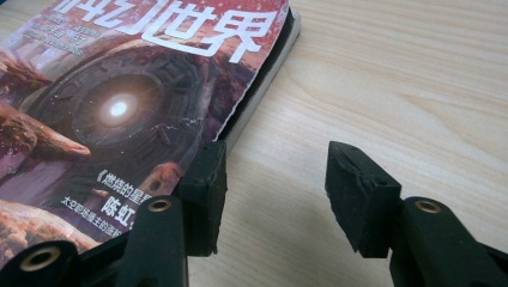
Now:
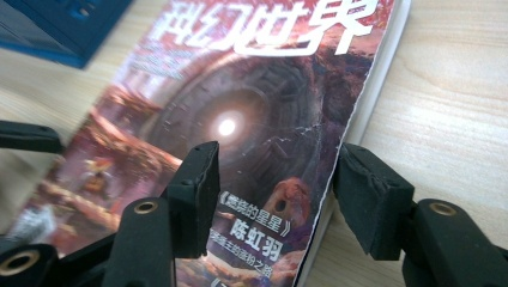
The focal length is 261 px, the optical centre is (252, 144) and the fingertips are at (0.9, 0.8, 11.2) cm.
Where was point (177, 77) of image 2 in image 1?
[77, 52]
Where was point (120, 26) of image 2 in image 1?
out of view
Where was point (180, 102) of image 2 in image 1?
[74, 78]
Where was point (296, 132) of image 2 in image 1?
[182, 122]
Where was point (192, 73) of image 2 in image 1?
[93, 51]
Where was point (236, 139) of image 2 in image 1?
[125, 121]
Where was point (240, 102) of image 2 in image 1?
[136, 86]
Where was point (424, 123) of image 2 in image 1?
[293, 123]
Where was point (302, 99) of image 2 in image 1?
[193, 94]
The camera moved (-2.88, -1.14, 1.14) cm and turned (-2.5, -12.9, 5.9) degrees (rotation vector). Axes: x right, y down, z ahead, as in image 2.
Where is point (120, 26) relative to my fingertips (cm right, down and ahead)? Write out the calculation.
In image 1: out of view, so can't triangulate
Depth by eye ≈ 24.4 cm
Right of the camera ≈ -12.5 cm
Down from the camera ≈ -11.1 cm
Offset = (right, down, depth) - fingertips = (-12.5, -11.1, 24.4) - (0.9, 0.8, 11.2) = (-13.4, -11.9, 13.2) cm
If I closed now, would that point be between the fingertips? no
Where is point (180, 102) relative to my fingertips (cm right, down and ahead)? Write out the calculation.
In image 1: (74, 78)
Lens distortion: small
Corrected for the turn = (74, 78) rotated by (2.5, 12.9, -5.9) degrees = (143, 88)
Shift in x = 143 - 180 = -37 px
Pixels from centre = 143 - 252 = -109 px
Depth = (focal length * move right - pixels from centre * move ahead) / shift = (261 * (-2.88) - (-109) * 1.14) / (-37) = (-751.68 - (-124.26)) / (-37) = -627.42 / (-37) = 17.0 cm
Right of the camera = (x - centre x) * depth / focal length = (180 - 252) * 17.0 / 261 = -4.7 cm
Down from the camera = (y - centre y) * depth / focal length = (102 - 144) * 17.0 / 261 = -2.7 cm
Offset = (right, down, depth) - fingertips = (-4.7, -2.7, 17.0) - (0.9, 0.8, 11.2) = (-5.6, -3.5, 5.8) cm
If I closed now, would that point be between the fingertips? no
